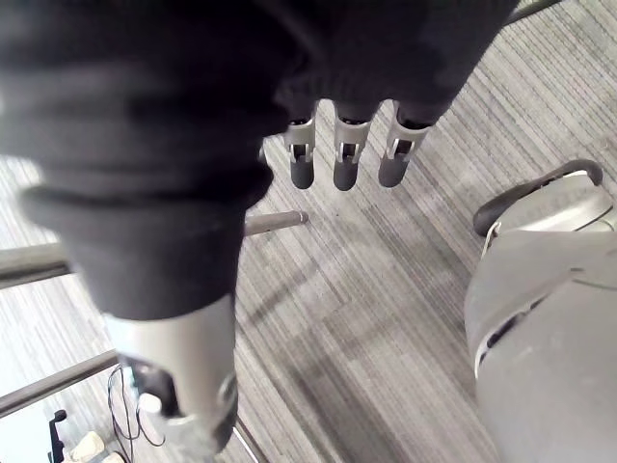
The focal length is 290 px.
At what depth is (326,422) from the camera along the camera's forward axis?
742 mm

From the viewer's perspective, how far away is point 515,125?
1.579 feet

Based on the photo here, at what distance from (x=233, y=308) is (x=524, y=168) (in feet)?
1.908

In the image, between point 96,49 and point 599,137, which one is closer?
point 96,49

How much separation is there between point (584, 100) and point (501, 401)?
52.4cm

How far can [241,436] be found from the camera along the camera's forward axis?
27.07 inches

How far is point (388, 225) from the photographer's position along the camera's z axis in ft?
1.988

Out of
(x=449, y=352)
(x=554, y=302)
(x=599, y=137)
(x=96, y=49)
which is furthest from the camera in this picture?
(x=449, y=352)

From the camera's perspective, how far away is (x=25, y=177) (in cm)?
120.4

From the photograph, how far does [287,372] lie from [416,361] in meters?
0.339

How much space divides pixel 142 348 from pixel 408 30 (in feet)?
0.303

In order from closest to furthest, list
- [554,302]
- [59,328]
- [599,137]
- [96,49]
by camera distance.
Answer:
[96,49], [554,302], [599,137], [59,328]

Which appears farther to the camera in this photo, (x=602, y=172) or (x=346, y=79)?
(x=602, y=172)

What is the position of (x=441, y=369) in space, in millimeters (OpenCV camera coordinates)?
(287, 259, 596)

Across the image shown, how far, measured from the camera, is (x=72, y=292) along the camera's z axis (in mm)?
1185

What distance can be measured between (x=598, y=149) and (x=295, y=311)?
2.107ft

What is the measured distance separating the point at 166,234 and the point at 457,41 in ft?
0.249

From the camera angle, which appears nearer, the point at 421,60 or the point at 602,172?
the point at 421,60

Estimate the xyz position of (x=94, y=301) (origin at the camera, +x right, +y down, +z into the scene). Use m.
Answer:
(-0.047, 0.013, 0.066)

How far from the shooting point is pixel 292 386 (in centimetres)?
77.9

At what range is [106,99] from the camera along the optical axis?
0.136 ft

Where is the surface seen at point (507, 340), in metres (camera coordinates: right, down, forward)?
(0.119, 0.056, 0.167)

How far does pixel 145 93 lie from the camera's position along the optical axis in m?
0.042
